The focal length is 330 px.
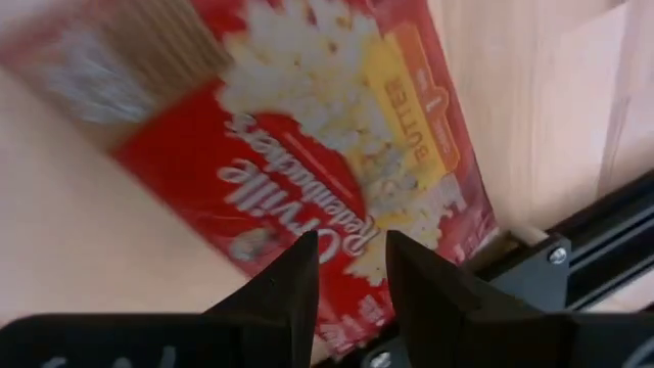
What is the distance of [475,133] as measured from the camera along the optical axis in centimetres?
15.9

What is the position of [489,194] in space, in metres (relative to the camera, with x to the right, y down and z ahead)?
(0.091, 0.005, 0.183)

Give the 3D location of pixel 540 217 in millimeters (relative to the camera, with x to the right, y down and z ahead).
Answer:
(137, 20, 211)

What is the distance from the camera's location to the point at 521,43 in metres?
0.14

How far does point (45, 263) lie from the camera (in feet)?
0.38

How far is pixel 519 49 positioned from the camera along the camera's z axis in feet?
0.48

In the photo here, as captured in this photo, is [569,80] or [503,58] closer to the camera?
[503,58]

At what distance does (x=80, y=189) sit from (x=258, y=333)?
102 mm

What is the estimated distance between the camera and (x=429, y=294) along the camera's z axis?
2.87 inches

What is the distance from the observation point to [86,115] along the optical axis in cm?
9.2

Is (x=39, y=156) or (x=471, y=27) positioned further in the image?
(x=471, y=27)

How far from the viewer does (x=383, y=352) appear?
7.22 inches

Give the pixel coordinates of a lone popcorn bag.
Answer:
(337, 153)

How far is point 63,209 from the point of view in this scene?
109mm

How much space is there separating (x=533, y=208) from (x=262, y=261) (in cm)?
17.2

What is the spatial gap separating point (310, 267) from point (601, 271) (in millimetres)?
259

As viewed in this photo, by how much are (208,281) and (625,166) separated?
0.885ft

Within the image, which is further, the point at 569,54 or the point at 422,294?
the point at 569,54
